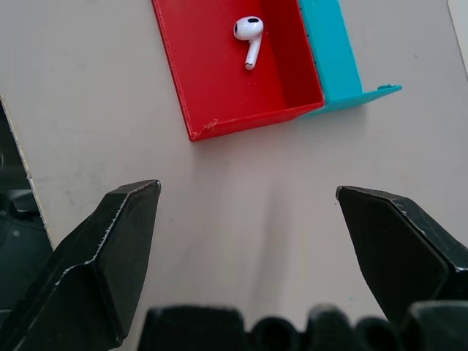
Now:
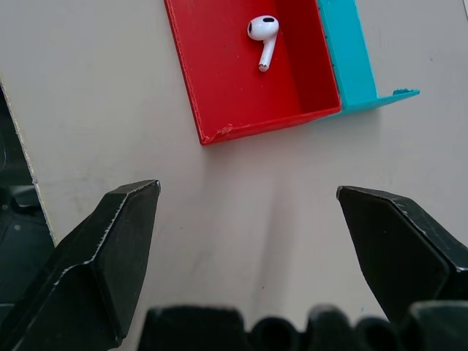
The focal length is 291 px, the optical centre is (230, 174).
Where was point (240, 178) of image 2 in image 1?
[229, 172]
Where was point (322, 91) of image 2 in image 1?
[306, 87]
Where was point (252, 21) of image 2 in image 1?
[238, 22]
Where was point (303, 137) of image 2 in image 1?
[290, 132]
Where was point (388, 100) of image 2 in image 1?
[372, 95]
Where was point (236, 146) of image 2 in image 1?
[224, 142]
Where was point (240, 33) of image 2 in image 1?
[227, 34]
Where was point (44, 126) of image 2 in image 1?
[38, 123]
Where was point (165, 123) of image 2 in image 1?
[155, 120]
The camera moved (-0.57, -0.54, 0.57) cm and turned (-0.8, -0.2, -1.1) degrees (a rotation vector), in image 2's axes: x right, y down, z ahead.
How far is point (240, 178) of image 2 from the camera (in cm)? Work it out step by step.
In image 1: (229, 172)
Lens distortion: small
With the camera's turn undone = (229, 172) rotated by (0.8, 0.2, 1.1) degrees = (230, 168)
Disparity in x = 230 - 240 = -10 px
Pixels from centre = 230 - 230 = 0 px
Depth = (focal length · move right - pixels from centre · move ahead) / disparity = (291 · (-0.57) - 0 · 0.57) / (-10) = (-165.87 - 0) / (-10) = -165.87 / (-10) = 16.6 cm
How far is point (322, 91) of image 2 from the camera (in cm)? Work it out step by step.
In image 1: (306, 87)
Lens distortion: small
With the camera's turn undone = (306, 87) rotated by (0.8, 0.2, 1.1) degrees = (309, 84)
Disparity in x = 309 - 322 = -13 px
Pixels from centre = 309 - 230 = 79 px
Depth = (focal length · move right - pixels from centre · move ahead) / disparity = (291 · (-0.57) - 79 · 0.57) / (-13) = (-165.87 - 45.03) / (-13) = -210.9 / (-13) = 16.2 cm
